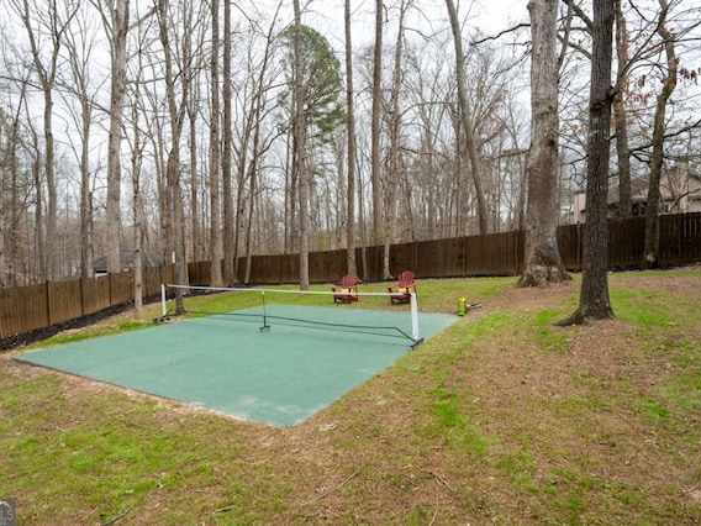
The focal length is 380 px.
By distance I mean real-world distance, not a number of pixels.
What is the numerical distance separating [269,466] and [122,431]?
1626 mm

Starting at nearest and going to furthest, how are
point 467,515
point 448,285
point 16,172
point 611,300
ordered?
point 467,515 < point 611,300 < point 448,285 < point 16,172

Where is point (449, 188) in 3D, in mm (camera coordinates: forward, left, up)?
(28828, -7351, 5575)

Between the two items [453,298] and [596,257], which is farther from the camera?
[453,298]

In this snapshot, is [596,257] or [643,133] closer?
[596,257]

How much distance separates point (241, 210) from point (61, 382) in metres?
14.8

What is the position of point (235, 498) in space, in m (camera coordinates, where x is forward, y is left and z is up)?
(2.51, 0.77, -1.56)

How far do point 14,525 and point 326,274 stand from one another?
16.6m

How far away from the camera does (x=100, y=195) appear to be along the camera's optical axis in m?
27.6

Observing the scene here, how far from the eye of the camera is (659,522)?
215 centimetres

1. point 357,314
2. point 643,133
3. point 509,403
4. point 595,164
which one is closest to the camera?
point 509,403

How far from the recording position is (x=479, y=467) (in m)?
2.70

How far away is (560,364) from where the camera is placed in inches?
169

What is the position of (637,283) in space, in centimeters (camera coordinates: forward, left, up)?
(800, -579, -41)

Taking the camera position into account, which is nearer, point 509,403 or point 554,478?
point 554,478

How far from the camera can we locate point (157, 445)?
10.5 ft

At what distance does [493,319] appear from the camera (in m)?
6.72

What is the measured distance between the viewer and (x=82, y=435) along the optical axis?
135 inches

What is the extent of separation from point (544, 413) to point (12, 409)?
18.3ft

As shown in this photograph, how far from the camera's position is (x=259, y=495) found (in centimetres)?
253

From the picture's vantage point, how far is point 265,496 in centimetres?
252

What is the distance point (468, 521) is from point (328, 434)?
53.6 inches

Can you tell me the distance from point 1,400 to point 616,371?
6.97m
